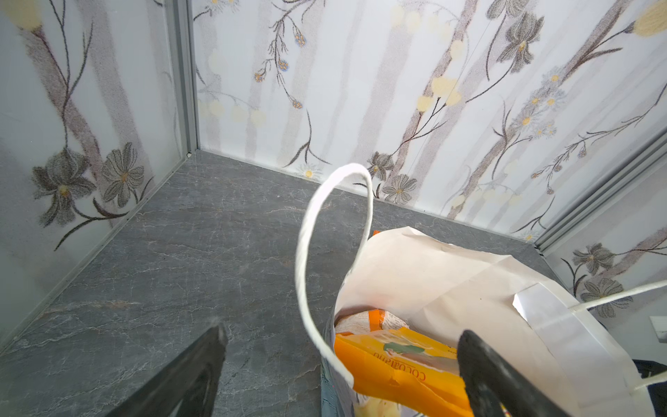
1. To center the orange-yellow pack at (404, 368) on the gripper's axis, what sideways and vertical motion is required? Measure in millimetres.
49 to the right / 92 down
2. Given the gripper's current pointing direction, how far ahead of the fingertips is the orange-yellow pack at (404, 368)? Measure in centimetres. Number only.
4.3
